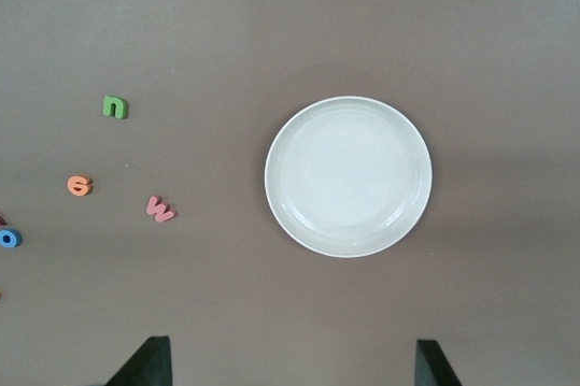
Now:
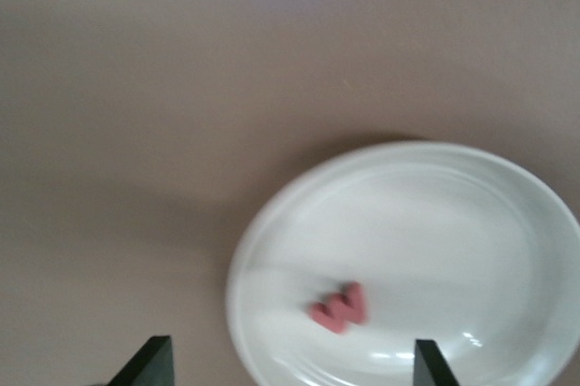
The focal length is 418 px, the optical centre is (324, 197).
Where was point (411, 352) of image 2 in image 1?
[361, 207]
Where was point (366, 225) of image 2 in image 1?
[317, 145]
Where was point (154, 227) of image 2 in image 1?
[223, 173]
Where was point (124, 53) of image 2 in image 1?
[197, 97]
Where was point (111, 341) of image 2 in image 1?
[214, 240]
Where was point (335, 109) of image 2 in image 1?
[288, 97]
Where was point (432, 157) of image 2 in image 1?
[332, 105]
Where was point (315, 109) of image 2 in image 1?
[280, 99]
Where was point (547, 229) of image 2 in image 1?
[396, 124]
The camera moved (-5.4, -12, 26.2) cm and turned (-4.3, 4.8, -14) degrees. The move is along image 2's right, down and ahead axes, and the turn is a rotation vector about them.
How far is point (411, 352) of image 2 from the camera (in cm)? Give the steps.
Same point in image 1: (361, 207)
Lens distortion: small
Corrected for the turn = (361, 207) rotated by (4.3, -4.8, 14) degrees = (327, 180)
Disparity in y = 180 - 352 = -172 px
Pixels from centre = 180 - 197 = -17 px
Depth = (focal length * move down - pixels from centre * move ahead) / disparity = (418 * (-12) - (-17) * 26.2) / (-172) = (-5016 - (-445.4)) / (-172) = -4570.6 / (-172) = 26.6 cm
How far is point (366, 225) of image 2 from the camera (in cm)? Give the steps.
Same point in image 1: (317, 145)
Lens distortion: small
Corrected for the turn = (317, 145) rotated by (4.3, -4.8, 14) degrees = (299, 108)
Disparity in y = 108 - 225 = -117 px
Pixels from centre = 108 - 197 = -89 px
Depth = (focal length * move down - pixels from centre * move ahead) / disparity = (418 * (-12) - (-89) * 26.2) / (-117) = (-5016 - (-2331.8)) / (-117) = -2684.2 / (-117) = 22.9 cm
